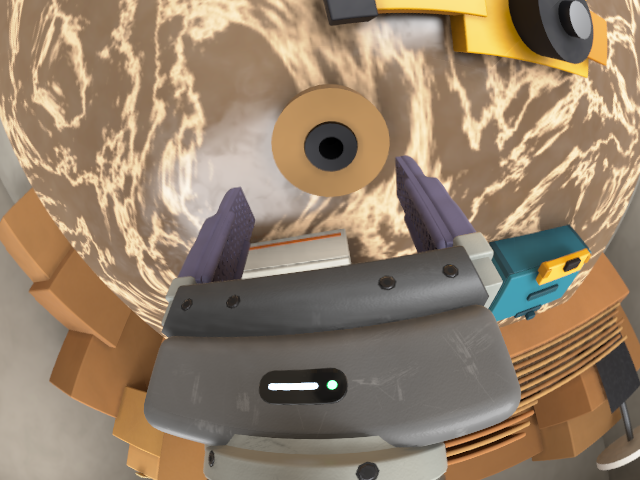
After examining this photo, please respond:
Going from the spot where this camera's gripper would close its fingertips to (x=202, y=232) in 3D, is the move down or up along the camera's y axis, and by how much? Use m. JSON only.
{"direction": "down", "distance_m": 0.027}

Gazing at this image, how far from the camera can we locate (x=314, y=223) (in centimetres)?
31.0

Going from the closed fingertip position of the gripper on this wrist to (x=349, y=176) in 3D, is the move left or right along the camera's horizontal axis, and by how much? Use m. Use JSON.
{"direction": "right", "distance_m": 0.028}

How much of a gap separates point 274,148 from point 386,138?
0.100m

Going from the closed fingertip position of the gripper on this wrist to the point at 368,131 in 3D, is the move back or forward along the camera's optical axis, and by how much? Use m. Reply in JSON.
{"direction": "forward", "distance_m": 0.048}

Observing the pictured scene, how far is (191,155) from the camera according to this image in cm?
24.2

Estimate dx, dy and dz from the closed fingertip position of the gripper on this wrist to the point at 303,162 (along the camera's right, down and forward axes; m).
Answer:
(-0.015, -0.039, 0.068)

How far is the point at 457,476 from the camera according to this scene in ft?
3.231

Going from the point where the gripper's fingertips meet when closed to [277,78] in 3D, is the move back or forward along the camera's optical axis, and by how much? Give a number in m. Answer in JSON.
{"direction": "forward", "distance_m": 0.044}

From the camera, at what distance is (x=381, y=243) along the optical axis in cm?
33.4

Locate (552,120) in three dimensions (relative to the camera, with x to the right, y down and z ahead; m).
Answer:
(0.303, -0.156, 0.193)

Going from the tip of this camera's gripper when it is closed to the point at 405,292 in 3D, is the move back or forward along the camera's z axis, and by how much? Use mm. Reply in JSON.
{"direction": "back", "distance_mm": 92}

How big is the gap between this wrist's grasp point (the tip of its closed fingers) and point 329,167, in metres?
0.076

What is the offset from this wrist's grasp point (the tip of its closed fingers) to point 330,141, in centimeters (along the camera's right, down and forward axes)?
(1.1, -6.9, 8.9)

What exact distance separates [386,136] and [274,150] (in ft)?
0.330

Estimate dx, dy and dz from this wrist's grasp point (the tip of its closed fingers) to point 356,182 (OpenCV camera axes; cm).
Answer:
(3.5, -2.4, 8.2)

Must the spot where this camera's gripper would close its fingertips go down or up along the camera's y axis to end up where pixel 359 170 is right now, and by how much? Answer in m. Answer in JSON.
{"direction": "up", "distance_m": 0.034}

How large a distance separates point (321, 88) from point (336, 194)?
0.104 m

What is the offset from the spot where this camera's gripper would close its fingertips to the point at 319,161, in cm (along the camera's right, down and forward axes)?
(0.0, -3.9, 6.3)

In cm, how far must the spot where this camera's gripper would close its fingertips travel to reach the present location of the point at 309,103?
8.7
